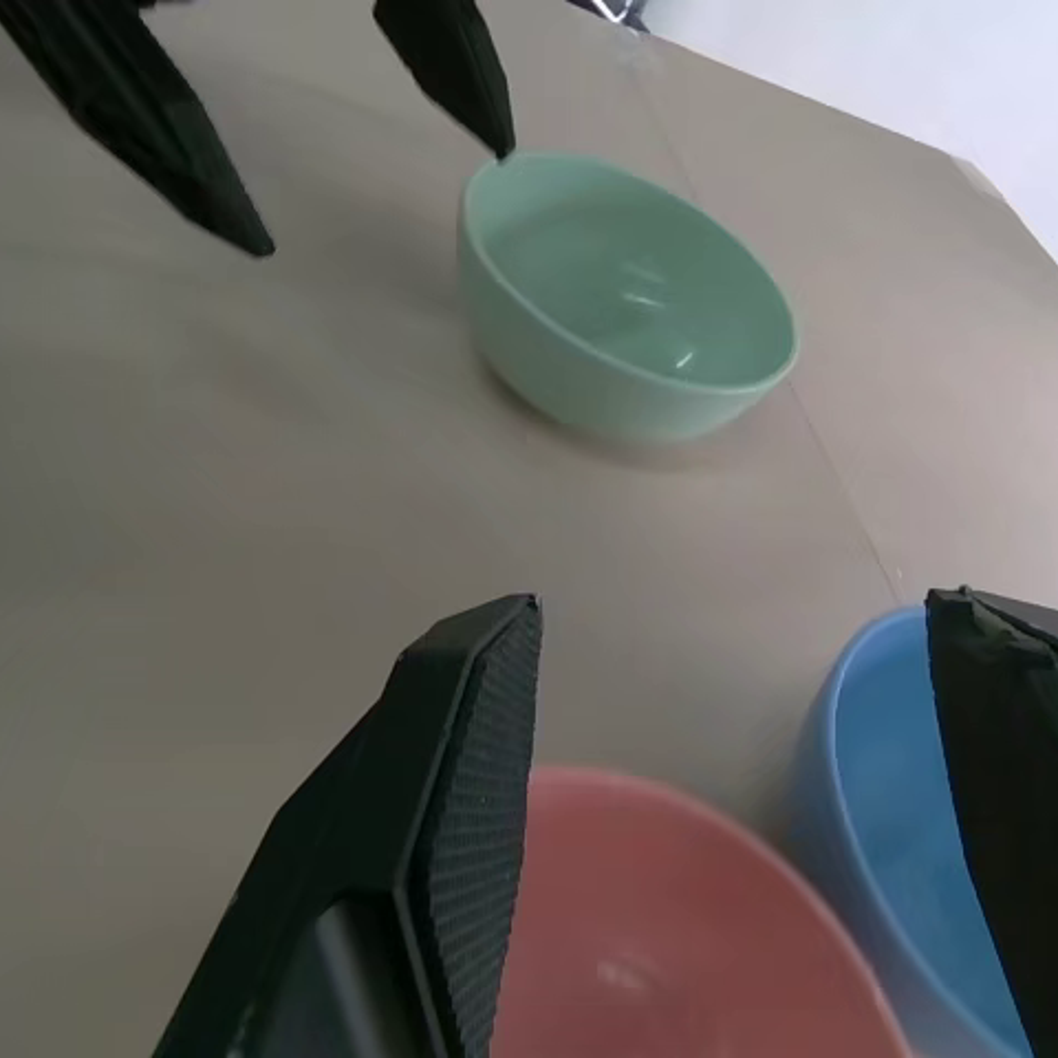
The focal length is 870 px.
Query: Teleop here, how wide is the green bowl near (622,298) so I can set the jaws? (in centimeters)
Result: 11.4 centimeters.
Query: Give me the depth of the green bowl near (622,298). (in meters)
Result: 0.365 meters.
